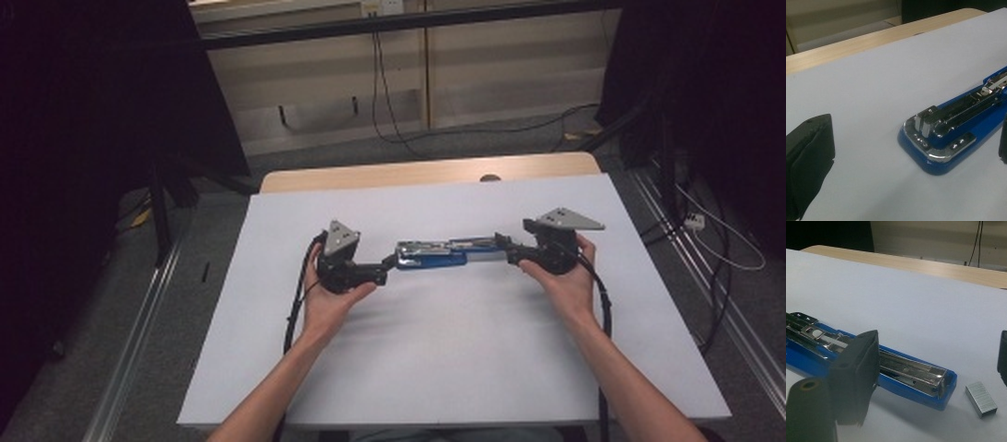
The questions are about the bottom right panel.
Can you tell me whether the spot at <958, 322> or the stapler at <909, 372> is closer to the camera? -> The stapler at <909, 372> sits closer.
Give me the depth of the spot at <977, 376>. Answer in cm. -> 16 cm from the camera.
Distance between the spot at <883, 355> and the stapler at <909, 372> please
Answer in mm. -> 26 mm or so.
